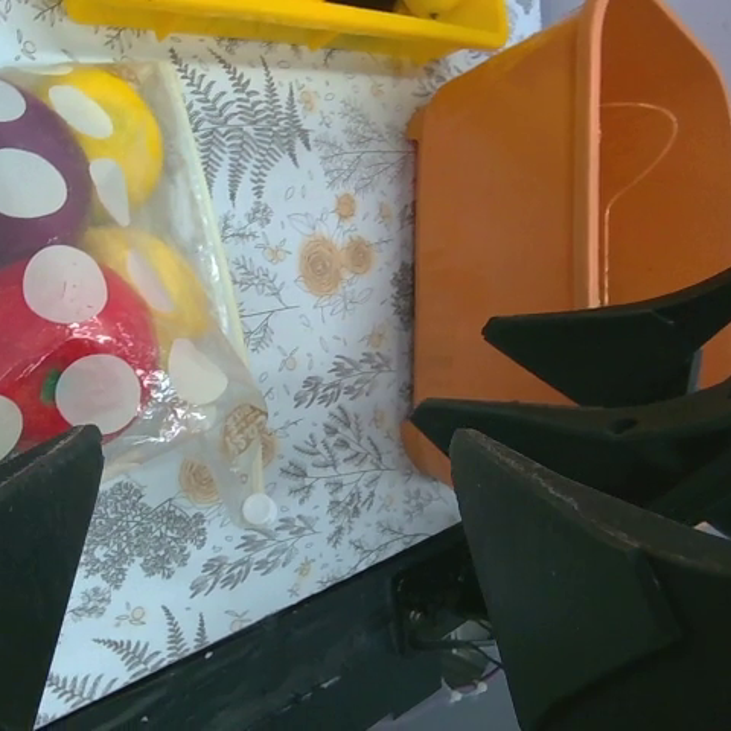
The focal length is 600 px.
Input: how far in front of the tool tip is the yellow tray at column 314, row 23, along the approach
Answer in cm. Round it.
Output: 32
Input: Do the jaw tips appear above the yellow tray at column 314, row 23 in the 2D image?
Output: no
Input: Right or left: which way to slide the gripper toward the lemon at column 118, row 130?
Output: left
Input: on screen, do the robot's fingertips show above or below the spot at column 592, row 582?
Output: above
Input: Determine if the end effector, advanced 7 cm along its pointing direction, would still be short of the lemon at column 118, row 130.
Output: yes
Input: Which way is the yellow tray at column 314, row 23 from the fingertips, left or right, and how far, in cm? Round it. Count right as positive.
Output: 2
